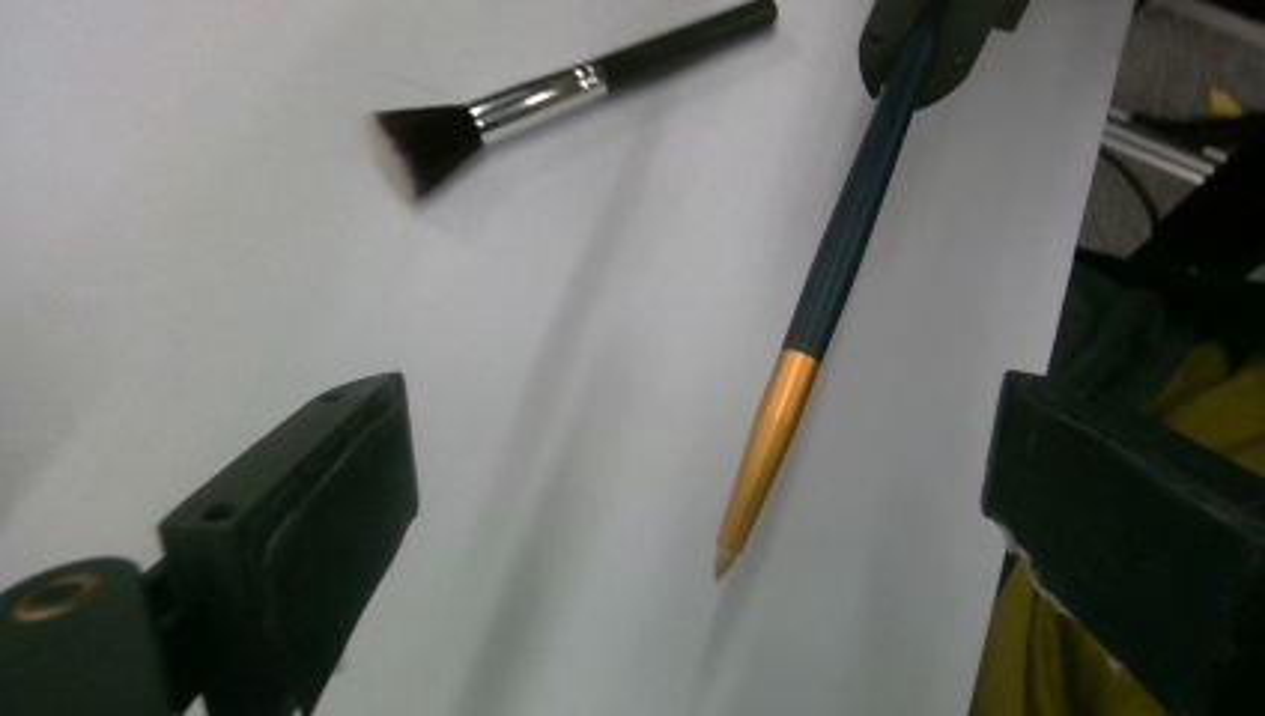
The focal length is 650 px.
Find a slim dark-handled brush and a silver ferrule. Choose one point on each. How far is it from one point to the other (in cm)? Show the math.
Slim dark-handled brush: at (437, 135), depth ≈ 19.2 cm
Silver ferrule: at (565, 90), depth ≈ 20.8 cm
Gap across the image ≈ 4.2 cm
Depth gap = 20.8 − 19.2 = 1.6 cm
Distance = √(gap across the image² + depth gap²) = √(4.2² + 1.6²) = 4.5 cm
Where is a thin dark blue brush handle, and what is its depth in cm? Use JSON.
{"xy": [839, 252], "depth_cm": 11.6}
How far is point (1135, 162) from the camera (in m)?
0.915
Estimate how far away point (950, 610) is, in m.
0.178
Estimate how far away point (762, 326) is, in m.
0.200
